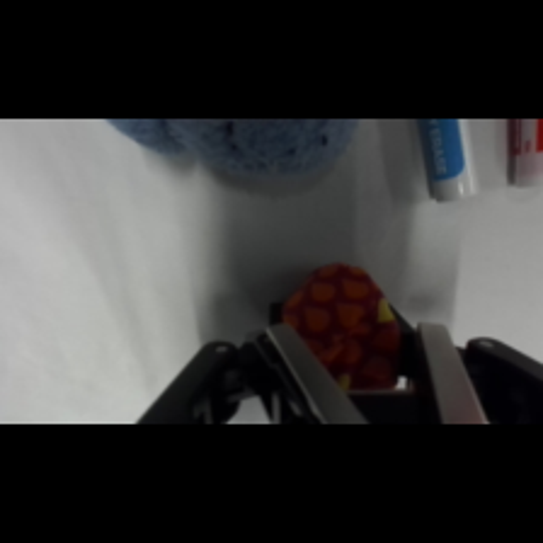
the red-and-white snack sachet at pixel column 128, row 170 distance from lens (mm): no red-and-white snack sachet visible
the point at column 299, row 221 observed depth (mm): 153
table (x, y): column 110, row 267
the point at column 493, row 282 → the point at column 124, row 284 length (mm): 204
